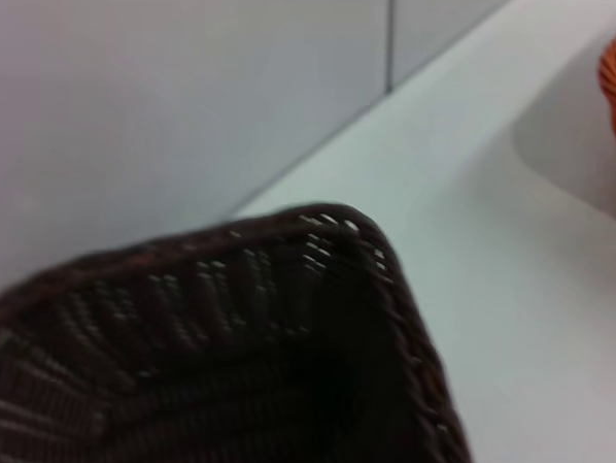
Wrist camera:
the depth at the brown basket at [233, 372]? I need it in cm.
About 39.9 centimetres from the camera.
What's the distance from my viewpoint to the spot at pixel [176, 359]? I need it in cm.
It's 40.1 centimetres away.
depth from camera for the spot at pixel [242, 351]
I need it in cm.
Approximately 40.3 centimetres.
